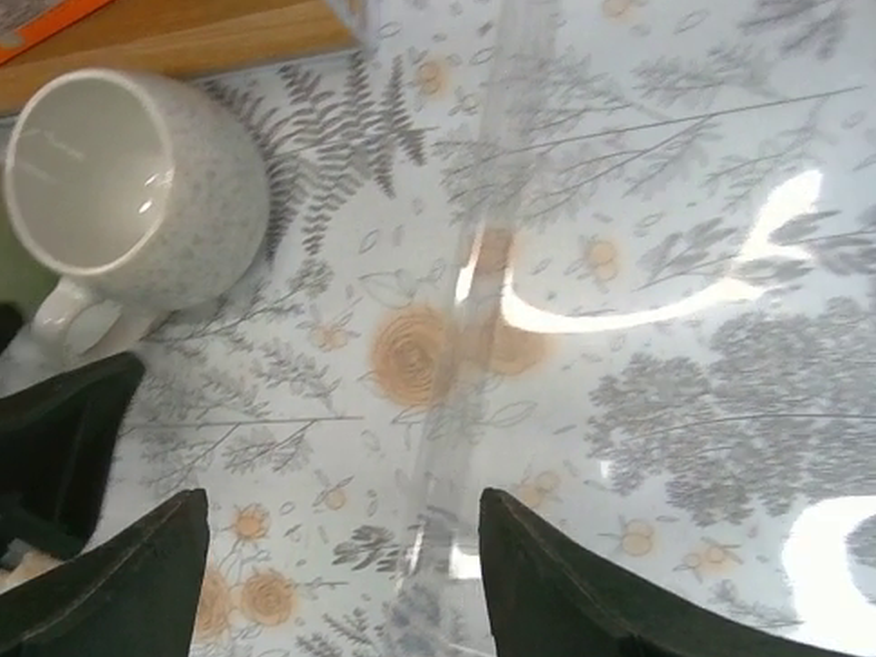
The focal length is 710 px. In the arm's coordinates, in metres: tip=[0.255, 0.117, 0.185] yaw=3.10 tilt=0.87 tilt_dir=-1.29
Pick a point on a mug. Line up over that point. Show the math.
Mug: at (133, 180)
Where the gripper would land: (485, 434)
Offset right in the picture ≈ -0.159 m
Offset up in the picture ≈ 0.115 m
Picture right, in the arm's axes = (cos(yaw), sin(yaw)) = (cos(3.10), sin(3.10)) = (-0.999, 0.042)
Picture up, in the arm's axes = (-sin(yaw), cos(yaw)) = (-0.042, -0.999)
Move = offset right × picture right + offset up × picture up = -0.159 × (-0.999, 0.042) + 0.115 × (-0.042, -0.999) = (0.154, -0.122) m
Target = tip + move = (0.255, 0.117) + (0.154, -0.122) = (0.409, -0.005) m
Length of the move = √(0.154² + (-0.122)²) = 0.196 m
Lined up to begin with (within 0.02 m)? 0.196 ≥ 0.02, so no
